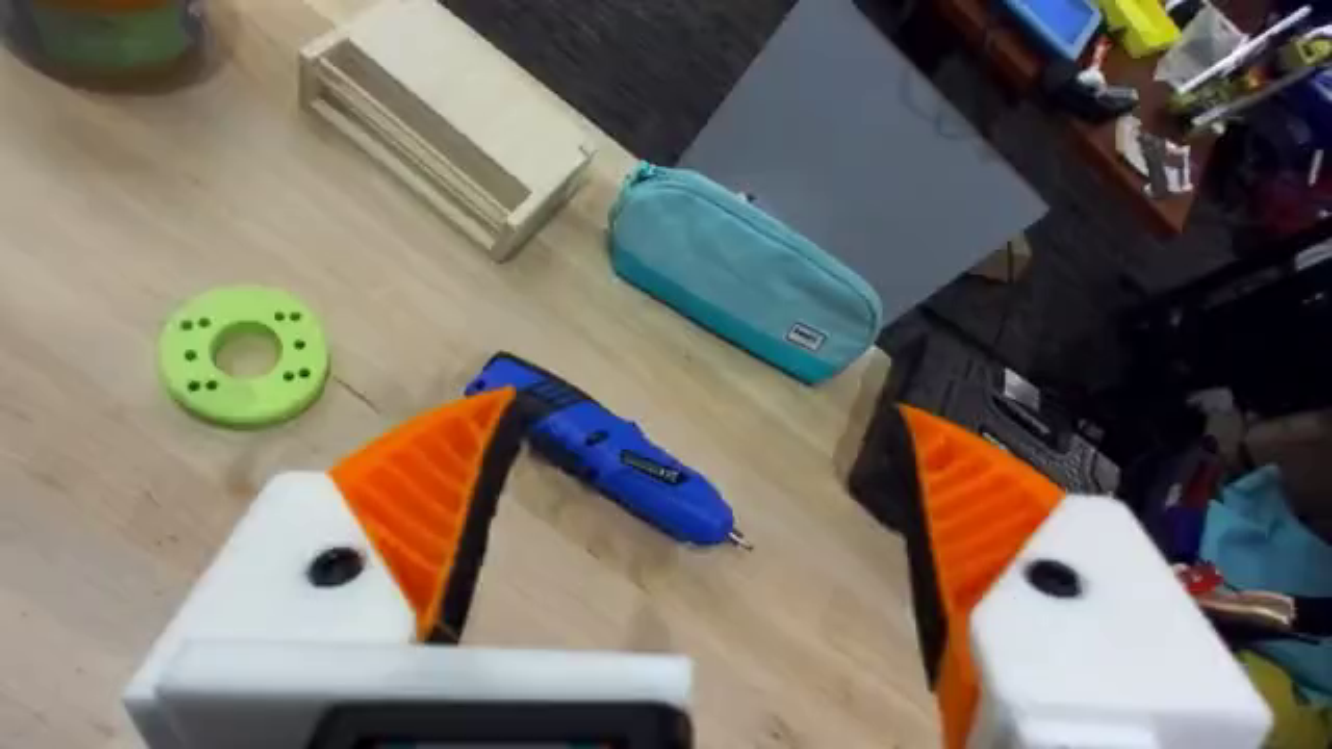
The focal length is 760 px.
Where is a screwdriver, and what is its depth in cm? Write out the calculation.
Pixel: (604, 469)
Opposite edges: (592, 485), (632, 421)
Span in pixels = sqrt((632 - 592)**2 + (485 - 421)**2) = 75 px
Actual span ~ 5.1 cm
Distance from the camera = focal length * actual span / span in pixels = 760 * 5.1 / 75 = 51.7 cm
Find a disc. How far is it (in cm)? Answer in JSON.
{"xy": [246, 356], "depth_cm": 46.8}
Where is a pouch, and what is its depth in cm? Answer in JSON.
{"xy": [744, 271], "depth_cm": 59.0}
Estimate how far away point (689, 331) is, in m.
0.626
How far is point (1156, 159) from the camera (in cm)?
131.0
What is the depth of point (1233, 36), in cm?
143.3
